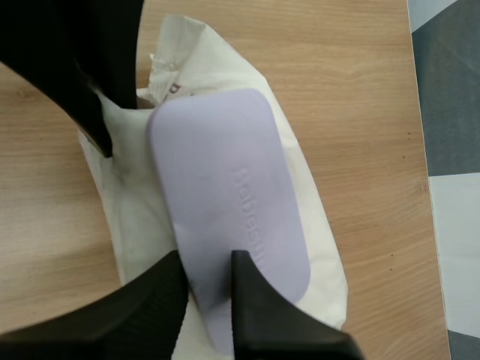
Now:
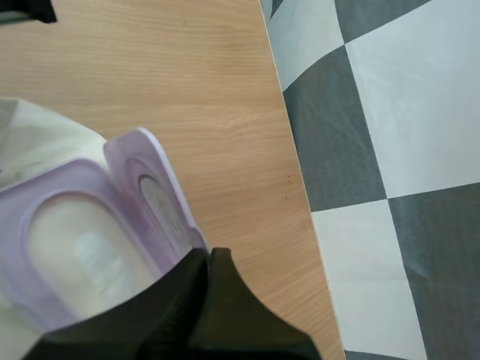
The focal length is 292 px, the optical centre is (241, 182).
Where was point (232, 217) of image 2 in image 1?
[346, 170]
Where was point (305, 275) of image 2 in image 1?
[415, 243]
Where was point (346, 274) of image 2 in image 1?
[459, 249]
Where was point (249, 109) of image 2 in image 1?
[374, 53]
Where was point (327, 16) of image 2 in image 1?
out of view
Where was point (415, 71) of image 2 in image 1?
out of view
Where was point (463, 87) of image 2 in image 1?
out of view
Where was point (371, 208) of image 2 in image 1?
out of view
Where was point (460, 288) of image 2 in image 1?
out of view
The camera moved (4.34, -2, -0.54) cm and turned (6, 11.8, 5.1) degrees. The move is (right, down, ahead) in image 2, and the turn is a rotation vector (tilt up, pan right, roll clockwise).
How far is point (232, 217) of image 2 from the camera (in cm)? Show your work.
Same point in image 1: (346, 170)
Lens distortion: small
Corrected for the turn = (346, 170) rotated by (-6, -11.8, -5.1) degrees = (282, 194)
Disparity in x = 282 - 232 = 50 px
Pixels from centre = 282 - 241 = 41 px
Depth = (focal length · move right - pixels from centre · move ahead) / disparity = (292 · 4.34 - 41 · (-0.54)) / 50 = (1267.28 - (-22.14)) / 50 = 1289.42 / 50 = 25.8 cm
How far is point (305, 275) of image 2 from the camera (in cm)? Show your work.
Same point in image 1: (415, 243)
Lens distortion: small
Corrected for the turn = (415, 243) rotated by (-6, -11.8, -5.1) degrees = (350, 256)
Disparity in x = 350 - 305 = 45 px
Pixels from centre = 350 - 241 = 109 px
Depth = (focal length · move right - pixels from centre · move ahead) / disparity = (292 · 4.34 - 109 · (-0.54)) / 45 = (1267.28 - (-58.86)) / 45 = 1326.14 / 45 = 29.5 cm
